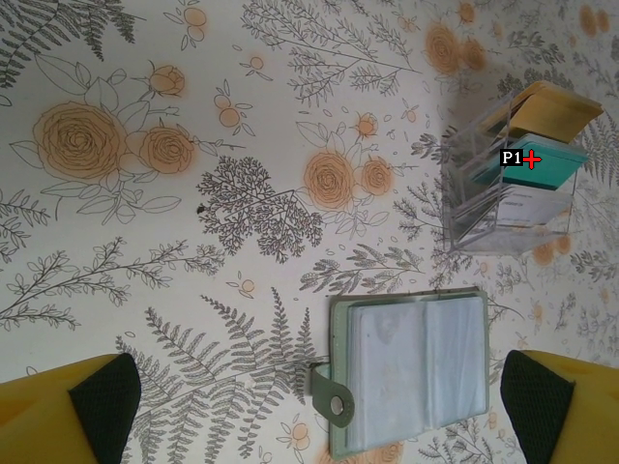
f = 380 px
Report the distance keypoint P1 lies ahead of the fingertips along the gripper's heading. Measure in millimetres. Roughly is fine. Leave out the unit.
209

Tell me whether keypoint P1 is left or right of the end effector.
right

